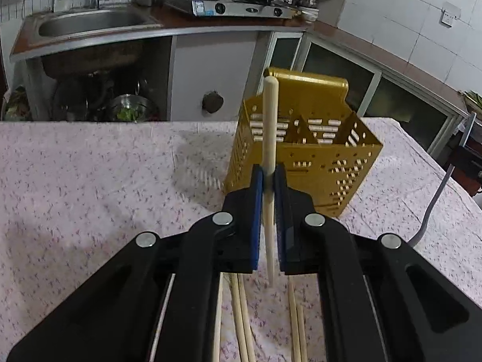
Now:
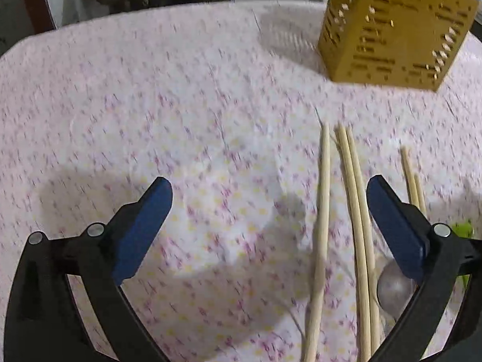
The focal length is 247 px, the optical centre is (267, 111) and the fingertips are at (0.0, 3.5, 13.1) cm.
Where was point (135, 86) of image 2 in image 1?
[72, 223]
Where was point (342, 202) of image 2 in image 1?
[230, 329]
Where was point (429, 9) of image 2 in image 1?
[321, 168]
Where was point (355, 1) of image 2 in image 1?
[247, 161]
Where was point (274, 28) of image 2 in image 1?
[187, 164]
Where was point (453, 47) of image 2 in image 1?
[353, 184]
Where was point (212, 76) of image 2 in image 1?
[132, 221]
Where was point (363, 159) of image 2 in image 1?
[250, 296]
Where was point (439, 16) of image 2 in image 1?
[334, 170]
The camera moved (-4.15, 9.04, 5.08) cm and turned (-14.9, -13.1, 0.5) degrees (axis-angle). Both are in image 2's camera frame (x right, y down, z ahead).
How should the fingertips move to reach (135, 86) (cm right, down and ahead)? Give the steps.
In image 1: (72, 223)
Lens distortion: too large to triangulate
Depth ≈ 20.8 cm
Right of the camera ≈ -12.4 cm
Down from the camera ≈ -2.4 cm
From the fingertips = (right, down, depth) − fingertips = (-12.4, -2.4, 20.8) − (0.0, 3.5, 13.1) = (-12.4, -5.9, 7.7) cm
Between the fingers? no
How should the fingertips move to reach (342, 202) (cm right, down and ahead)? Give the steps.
In image 1: (230, 329)
Lens distortion: too large to triangulate
Depth ≈ 15.6 cm
Right of the camera ≈ 5.1 cm
Down from the camera ≈ 6.2 cm
From the fingertips = (right, down, depth) − fingertips = (5.1, 6.2, 15.6) − (0.0, 3.5, 13.1) = (5.1, 2.7, 2.5) cm
Between the fingers? no
